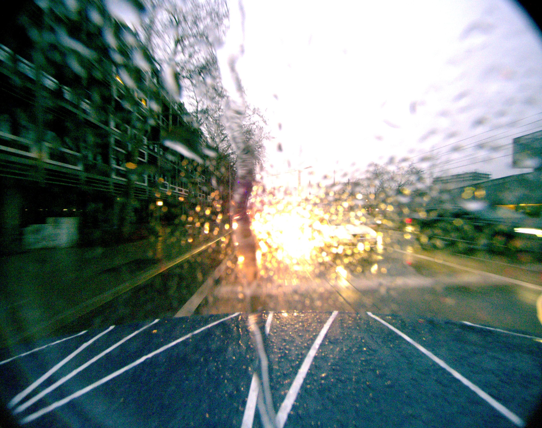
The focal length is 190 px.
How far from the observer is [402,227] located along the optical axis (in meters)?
16.8

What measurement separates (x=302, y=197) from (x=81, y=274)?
49996mm

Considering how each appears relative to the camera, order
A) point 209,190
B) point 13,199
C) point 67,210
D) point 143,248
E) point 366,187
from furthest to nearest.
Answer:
point 366,187, point 209,190, point 67,210, point 13,199, point 143,248

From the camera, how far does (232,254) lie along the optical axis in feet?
26.2

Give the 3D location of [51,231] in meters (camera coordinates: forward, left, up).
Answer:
(7.89, 9.13, -0.63)

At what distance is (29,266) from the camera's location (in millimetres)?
5858

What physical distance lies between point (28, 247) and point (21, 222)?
16.8 ft

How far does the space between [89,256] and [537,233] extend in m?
14.3

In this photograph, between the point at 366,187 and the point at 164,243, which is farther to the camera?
the point at 366,187

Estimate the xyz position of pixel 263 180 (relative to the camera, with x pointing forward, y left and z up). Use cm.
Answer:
(6101, 265, 1129)

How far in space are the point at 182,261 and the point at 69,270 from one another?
9.55ft

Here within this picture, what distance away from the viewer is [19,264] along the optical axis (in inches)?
239

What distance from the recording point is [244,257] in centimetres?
668

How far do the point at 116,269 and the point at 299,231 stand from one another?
596 inches

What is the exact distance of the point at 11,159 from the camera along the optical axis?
29.9ft

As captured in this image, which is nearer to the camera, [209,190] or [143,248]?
[143,248]

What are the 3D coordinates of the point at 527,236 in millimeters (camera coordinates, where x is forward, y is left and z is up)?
(5374, -7223, -566)

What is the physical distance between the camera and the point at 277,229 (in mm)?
10513

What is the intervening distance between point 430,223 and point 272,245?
24.1 ft

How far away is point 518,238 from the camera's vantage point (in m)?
5.45

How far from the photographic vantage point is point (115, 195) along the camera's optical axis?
1599cm

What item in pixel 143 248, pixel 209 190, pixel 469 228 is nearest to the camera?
pixel 469 228

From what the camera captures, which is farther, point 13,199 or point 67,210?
point 67,210
